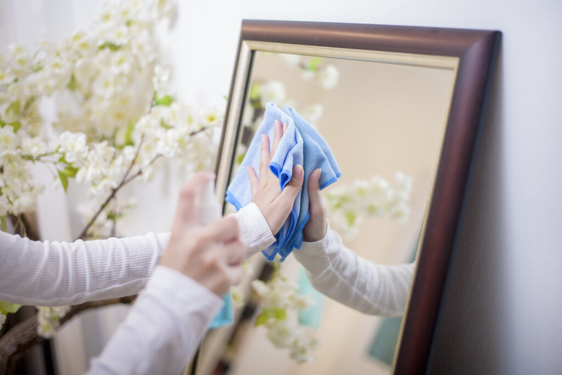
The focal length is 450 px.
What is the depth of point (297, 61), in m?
0.717
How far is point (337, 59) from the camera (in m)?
0.660
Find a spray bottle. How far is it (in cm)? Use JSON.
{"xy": [207, 218], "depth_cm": 49.4}
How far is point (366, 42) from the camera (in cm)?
62.3
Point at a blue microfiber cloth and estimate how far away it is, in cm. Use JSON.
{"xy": [282, 167], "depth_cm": 58.2}
